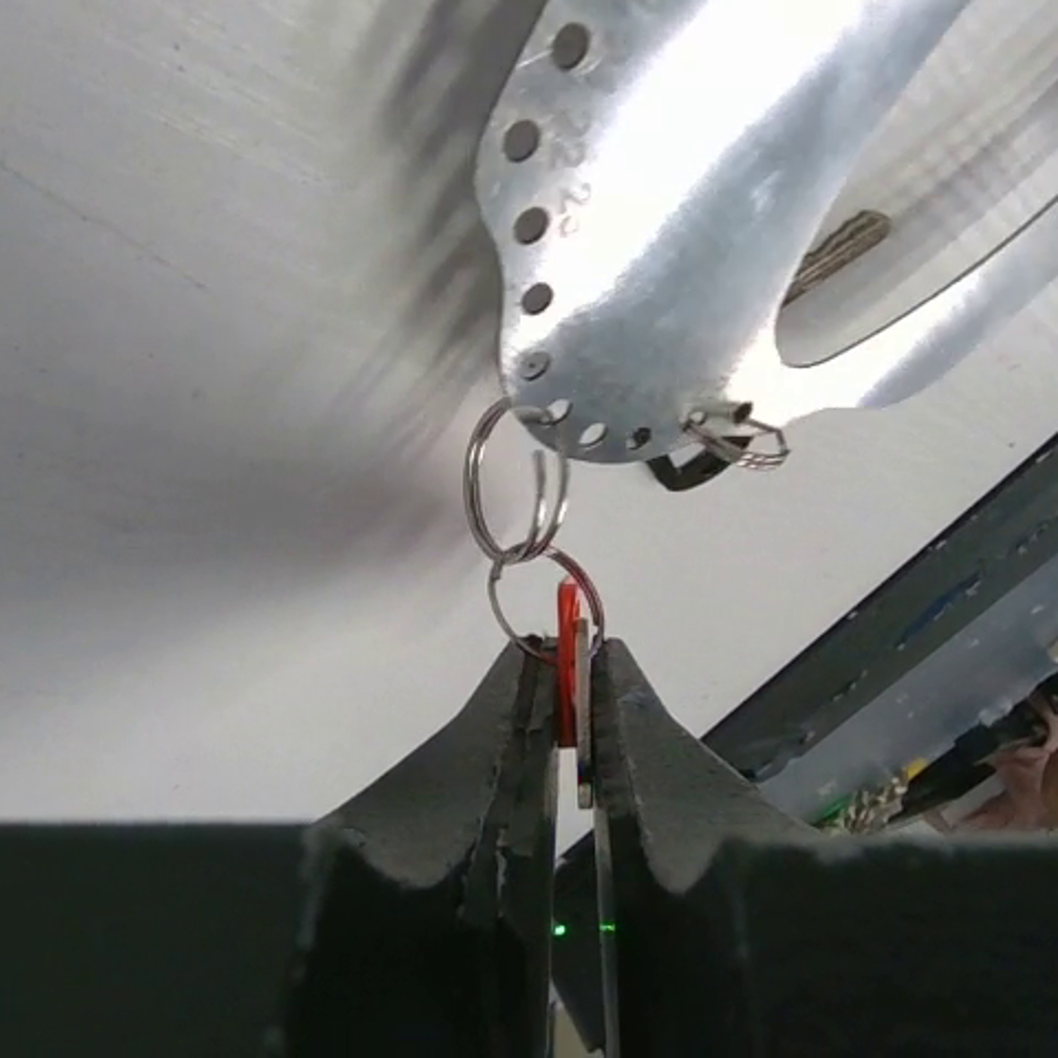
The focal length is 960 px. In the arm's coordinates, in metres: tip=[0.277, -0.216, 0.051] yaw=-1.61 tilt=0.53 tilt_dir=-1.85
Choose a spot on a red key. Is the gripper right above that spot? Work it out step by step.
Red key: pixel (565, 664)
Going straight down, the gripper lands at: (489, 514)
Offset right in the image ≈ -0.006 m, ignoring height (the point only appears right of the landing spot because of the viewpoint)
Offset up in the image ≈ 0.016 m, ignoring height (the point only appears below the landing spot because of the viewpoint)
Image right, in the arm's axes = (cos(yaw), sin(yaw)) = (cos(-1.61), sin(-1.61)) = (-0.039, -0.999)
Image up, in the arm's axes = (-sin(yaw), cos(yaw)) = (0.999, -0.039)
Move = offset right × image right + offset up × image up = -0.006 × (-0.039, -0.999) + 0.016 × (0.999, -0.039) = (0.016, 0.005) m
Goal = tip + move = (0.277, -0.216) + (0.016, 0.005) = (0.293, -0.211) m
Distance to move = √(0.016² + 0.005²) = 0.017 m
Lined up (within 0.02 m)? 0.017 < 0.02, so yes
